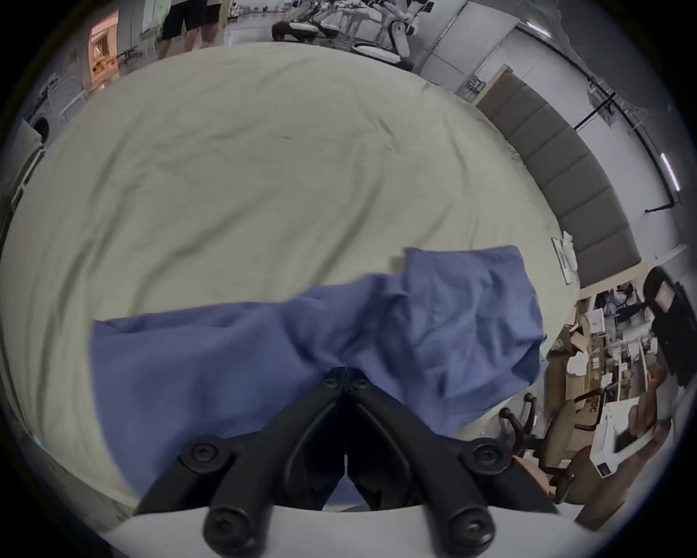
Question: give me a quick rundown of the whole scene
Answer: A gripper is over a bed with a pale sheet, and a crumpled blue cloth lies right in front of it. There's a grey padded headboard to the right, with a cluttered work area and an office chair beyond it. Someone's legs and some wheeled equipment are visible at the far side of the room.

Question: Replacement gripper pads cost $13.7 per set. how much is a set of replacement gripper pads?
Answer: A set of replacement gripper pads costs $13.7.

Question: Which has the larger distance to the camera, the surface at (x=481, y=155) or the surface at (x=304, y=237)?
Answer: surface at (x=481, y=155)

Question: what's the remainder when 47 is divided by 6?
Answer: The remainder is 5, since 6 times 7 is 42.

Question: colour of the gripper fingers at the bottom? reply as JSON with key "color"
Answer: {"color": "black"}

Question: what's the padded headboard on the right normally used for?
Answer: Leaning against at the head of a bed

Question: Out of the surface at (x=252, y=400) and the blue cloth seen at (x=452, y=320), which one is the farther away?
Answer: blue cloth seen at (x=452, y=320)

